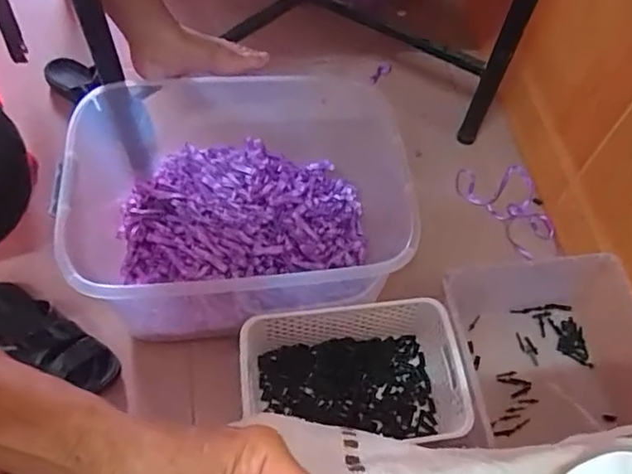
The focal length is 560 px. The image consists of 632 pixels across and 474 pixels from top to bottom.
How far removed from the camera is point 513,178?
3.549ft

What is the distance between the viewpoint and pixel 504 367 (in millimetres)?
899

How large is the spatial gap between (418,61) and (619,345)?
0.696m

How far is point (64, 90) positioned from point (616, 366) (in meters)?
1.109

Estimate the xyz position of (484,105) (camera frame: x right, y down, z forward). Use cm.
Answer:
(30.8, -24.0, 99.9)

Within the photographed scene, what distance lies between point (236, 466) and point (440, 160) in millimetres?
937

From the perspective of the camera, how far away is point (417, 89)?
46.64 inches

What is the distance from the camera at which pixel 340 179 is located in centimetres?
101.4

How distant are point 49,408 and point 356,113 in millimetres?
917

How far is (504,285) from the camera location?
0.944m

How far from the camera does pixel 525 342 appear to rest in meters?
0.920

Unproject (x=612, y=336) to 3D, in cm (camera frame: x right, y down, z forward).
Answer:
(47.4, 15.8, 86.2)

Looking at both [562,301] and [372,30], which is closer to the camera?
[562,301]

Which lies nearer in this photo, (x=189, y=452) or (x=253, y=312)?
(x=189, y=452)

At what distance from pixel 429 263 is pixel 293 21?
0.572m

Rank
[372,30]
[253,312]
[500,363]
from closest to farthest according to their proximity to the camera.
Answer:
[253,312] → [500,363] → [372,30]

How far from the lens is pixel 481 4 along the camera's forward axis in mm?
1372

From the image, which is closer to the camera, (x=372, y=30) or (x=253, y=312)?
(x=253, y=312)

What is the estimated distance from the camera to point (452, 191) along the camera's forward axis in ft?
3.590

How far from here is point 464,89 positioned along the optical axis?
1167 millimetres

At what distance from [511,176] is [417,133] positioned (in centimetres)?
21.4

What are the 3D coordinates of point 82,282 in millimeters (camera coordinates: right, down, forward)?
(-277, 54, 684)

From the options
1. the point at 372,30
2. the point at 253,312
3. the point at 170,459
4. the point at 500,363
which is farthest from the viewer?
the point at 372,30
